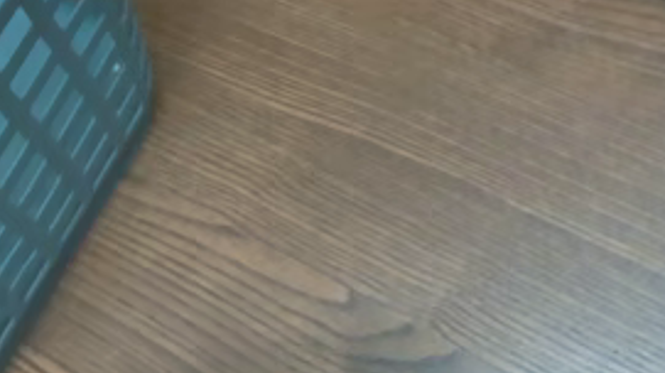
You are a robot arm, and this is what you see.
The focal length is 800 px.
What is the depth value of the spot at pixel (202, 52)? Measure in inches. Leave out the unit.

20.7

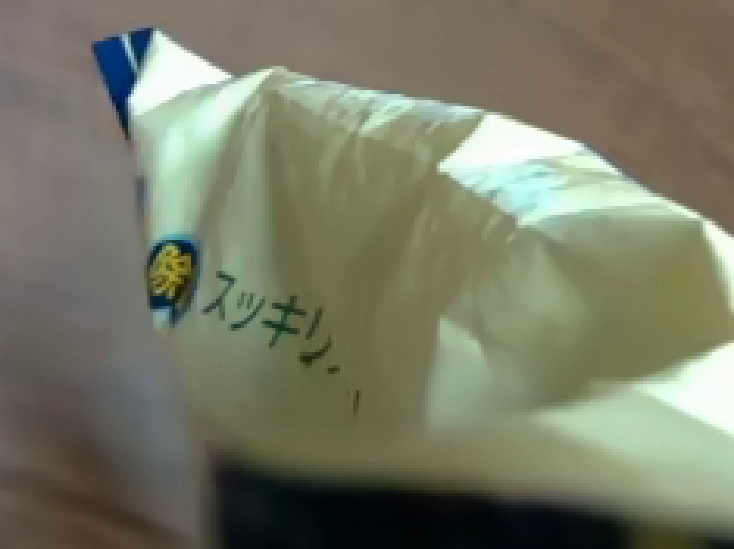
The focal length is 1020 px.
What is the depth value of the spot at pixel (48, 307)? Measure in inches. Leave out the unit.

11.0

